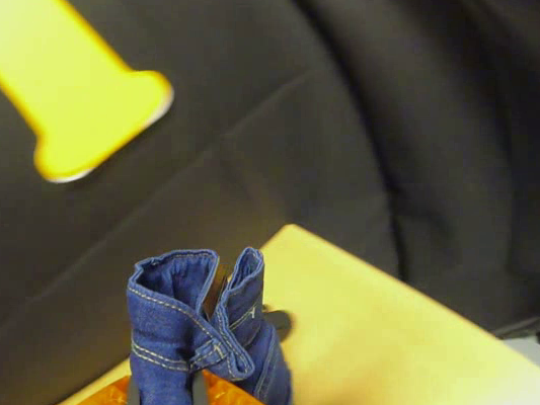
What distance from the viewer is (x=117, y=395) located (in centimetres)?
8.9

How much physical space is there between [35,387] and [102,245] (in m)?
0.33

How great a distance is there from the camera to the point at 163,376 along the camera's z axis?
0.317ft

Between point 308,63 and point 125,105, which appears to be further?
point 308,63

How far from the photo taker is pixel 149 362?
0.10 metres

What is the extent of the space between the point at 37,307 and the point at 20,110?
30.3 centimetres

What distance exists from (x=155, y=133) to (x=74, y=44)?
163 millimetres

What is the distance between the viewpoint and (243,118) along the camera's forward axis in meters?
0.47

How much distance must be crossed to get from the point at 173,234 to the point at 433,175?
0.45m

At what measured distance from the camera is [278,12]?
1.522 ft

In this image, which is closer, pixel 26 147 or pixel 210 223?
pixel 26 147

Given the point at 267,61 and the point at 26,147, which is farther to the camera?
the point at 267,61

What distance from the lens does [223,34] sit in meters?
0.41

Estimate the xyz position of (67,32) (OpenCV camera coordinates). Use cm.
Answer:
(-20.3, -23.0, 26.8)

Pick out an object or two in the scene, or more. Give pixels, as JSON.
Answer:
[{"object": "waist", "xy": [196, 315]}]

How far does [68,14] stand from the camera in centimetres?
26.2

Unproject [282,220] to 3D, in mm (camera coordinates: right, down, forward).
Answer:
(22, 34, 570)

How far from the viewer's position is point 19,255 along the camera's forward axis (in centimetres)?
29.5
